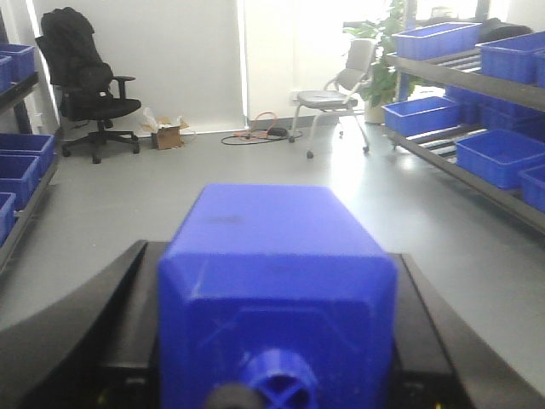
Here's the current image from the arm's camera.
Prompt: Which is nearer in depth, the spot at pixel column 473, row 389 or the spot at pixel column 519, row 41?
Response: spot at pixel column 473, row 389

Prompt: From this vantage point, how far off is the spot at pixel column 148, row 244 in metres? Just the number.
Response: 0.11

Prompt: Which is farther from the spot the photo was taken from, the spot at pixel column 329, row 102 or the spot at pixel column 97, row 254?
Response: spot at pixel column 329, row 102

